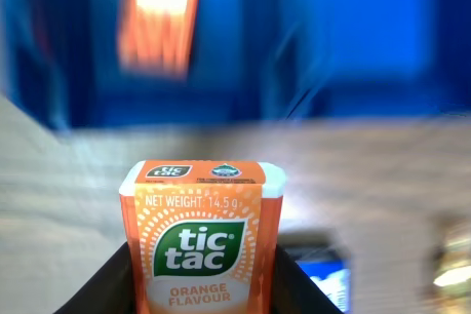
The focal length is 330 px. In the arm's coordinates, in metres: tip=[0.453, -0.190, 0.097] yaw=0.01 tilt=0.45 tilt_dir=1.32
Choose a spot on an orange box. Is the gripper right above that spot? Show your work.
Orange box: at (201, 205)
Spot straight below the gripper: (197, 264)
Offset right in the picture ~ -0.001 m
Offset up in the picture ~ 0.023 m
Picture right, in the arm's axes = (cos(yaw), sin(yaw)) = (cos(0.01), sin(0.01)) = (1.000, 0.010)
Picture up, in the arm's axes = (-sin(yaw), cos(yaw)) = (-0.010, 1.000)
Move = offset right * picture right + offset up * picture up = -0.001 * (1.000, 0.010) + 0.023 * (-0.010, 1.000) = (-0.001, 0.023) m
Goal = tip + move = (0.453, -0.190) + (-0.001, 0.023) = (0.452, -0.167) m
Length of the move = sqrt((-0.001)**2 + 0.023**2) = 0.023 m
Lined up (within 0.02 m)? 0.023 >= 0.02, so no
